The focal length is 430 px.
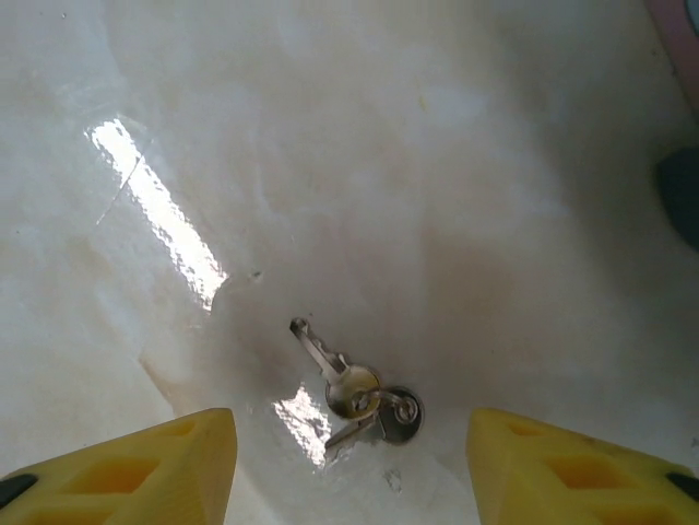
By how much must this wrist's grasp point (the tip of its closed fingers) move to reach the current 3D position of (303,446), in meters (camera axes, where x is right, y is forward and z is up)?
(-0.013, 0.019, -0.012)

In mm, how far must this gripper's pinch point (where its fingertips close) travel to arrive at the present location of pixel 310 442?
24

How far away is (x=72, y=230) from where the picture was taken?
102mm

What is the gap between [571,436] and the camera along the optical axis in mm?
75

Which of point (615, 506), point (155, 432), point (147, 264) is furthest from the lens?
point (147, 264)

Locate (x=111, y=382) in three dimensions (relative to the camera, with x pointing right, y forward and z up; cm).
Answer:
(-6.1, 11.0, -3.0)

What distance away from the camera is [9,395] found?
11.2 centimetres

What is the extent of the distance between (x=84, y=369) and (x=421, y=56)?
0.365 feet

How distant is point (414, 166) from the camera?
0.097 metres

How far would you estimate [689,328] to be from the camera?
10.4 centimetres

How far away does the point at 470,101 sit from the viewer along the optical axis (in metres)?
0.094

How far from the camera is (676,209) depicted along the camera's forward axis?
0.098 metres

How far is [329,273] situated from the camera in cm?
10.3

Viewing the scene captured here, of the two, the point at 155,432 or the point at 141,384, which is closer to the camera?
the point at 155,432

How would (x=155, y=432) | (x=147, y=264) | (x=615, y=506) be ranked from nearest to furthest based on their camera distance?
(x=615, y=506)
(x=155, y=432)
(x=147, y=264)

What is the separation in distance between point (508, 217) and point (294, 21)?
64 mm

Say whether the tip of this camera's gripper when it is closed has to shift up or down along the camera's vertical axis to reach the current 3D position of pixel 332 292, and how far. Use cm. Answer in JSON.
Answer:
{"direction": "up", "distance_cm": 2.9}

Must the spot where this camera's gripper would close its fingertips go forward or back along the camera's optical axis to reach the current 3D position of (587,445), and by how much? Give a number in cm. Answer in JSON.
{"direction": "back", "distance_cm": 2.1}

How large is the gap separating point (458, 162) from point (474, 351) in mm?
46

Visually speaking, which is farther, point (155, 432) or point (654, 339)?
point (654, 339)

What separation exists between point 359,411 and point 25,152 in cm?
10.0

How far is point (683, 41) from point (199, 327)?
4.93 inches

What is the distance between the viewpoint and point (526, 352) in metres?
0.106

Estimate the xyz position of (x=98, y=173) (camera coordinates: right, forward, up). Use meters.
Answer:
(-0.058, 0.099, 0.022)

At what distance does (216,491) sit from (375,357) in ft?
0.149

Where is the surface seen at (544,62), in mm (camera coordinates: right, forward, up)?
(42, 92, 44)

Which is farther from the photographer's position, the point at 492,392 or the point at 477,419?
the point at 492,392
